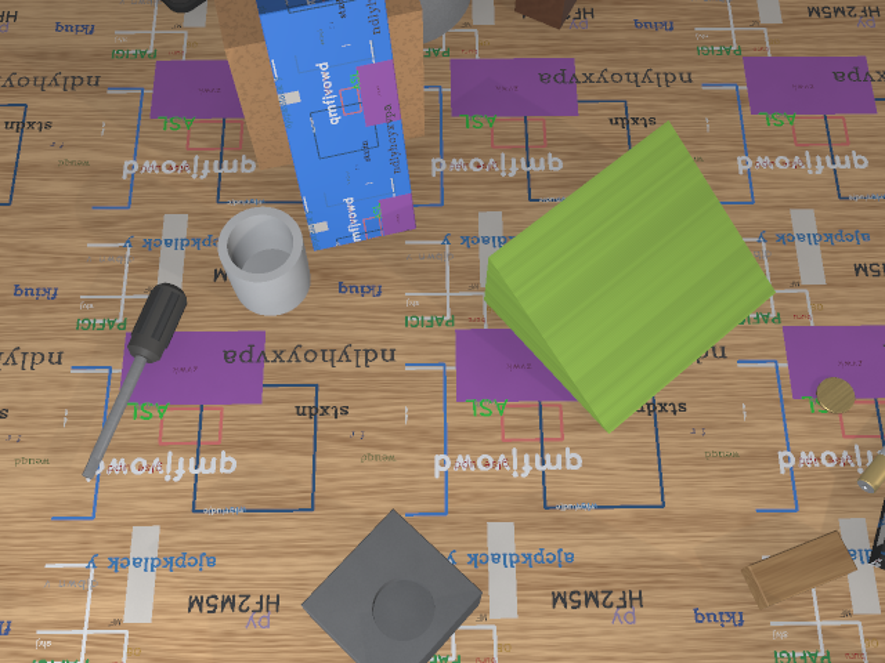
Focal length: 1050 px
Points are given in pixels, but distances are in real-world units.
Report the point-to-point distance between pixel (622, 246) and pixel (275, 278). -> around 184 mm
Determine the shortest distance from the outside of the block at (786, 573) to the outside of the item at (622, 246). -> around 95 mm
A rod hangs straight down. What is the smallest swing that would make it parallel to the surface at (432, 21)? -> around 2 deg
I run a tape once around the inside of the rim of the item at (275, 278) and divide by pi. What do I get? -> around 35 mm
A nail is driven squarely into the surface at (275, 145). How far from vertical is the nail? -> around 90 deg
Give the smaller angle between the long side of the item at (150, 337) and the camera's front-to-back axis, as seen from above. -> around 17 deg
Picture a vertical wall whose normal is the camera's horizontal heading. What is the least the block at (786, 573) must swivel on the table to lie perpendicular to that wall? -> around 68 deg
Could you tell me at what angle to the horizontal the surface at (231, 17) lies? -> around 0 deg
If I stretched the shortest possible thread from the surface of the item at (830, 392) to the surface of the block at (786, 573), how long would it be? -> around 67 mm
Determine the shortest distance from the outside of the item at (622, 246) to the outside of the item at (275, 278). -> around 97 mm
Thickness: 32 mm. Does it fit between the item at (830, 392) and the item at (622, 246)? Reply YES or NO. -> YES
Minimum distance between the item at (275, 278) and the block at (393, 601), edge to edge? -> around 134 mm
